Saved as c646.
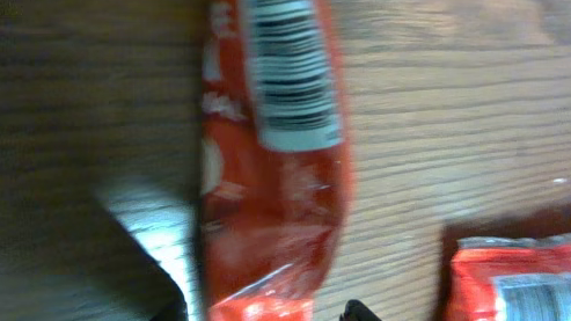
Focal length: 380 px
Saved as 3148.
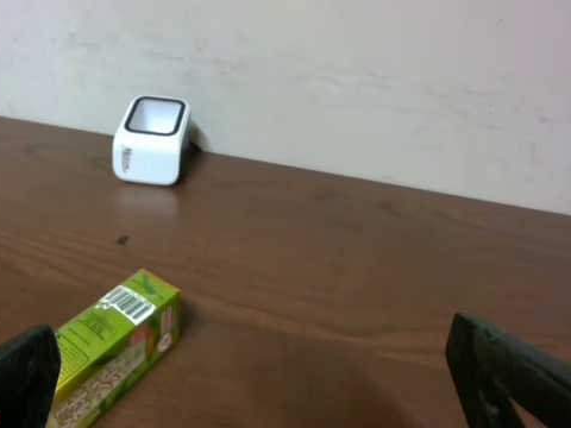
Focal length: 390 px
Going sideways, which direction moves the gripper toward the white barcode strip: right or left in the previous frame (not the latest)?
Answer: right
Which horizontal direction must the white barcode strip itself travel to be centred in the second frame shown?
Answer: right
